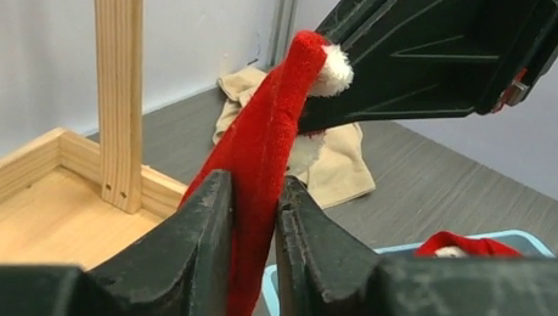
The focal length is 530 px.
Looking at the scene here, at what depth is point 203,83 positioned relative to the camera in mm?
892

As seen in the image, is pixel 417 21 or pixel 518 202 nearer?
pixel 417 21

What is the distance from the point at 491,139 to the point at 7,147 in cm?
68.8

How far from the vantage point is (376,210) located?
2.222 feet

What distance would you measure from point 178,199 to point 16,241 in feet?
0.56

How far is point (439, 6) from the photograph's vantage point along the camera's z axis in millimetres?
159

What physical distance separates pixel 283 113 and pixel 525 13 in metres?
0.10

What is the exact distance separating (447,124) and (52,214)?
591 mm

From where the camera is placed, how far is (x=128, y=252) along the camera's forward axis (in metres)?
0.09

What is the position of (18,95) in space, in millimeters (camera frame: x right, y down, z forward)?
(-325, -78, 638)

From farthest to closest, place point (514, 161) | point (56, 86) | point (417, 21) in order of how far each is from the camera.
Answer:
point (514, 161) → point (56, 86) → point (417, 21)

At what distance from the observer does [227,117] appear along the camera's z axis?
0.80 m

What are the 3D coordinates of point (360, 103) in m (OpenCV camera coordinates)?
(0.027, -0.018, 0.174)

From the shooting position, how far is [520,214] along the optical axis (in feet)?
2.36

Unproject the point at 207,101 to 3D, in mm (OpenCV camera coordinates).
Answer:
(-116, -92, 843)

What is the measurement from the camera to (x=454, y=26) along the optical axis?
0.584ft

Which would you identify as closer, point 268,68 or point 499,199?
point 499,199

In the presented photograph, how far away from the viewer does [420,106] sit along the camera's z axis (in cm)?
18.9

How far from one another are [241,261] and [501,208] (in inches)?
26.23

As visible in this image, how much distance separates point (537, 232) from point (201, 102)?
51.4cm

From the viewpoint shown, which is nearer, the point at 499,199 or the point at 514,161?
the point at 499,199

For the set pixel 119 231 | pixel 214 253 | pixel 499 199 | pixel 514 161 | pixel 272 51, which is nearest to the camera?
pixel 214 253

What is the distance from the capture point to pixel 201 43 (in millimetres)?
844
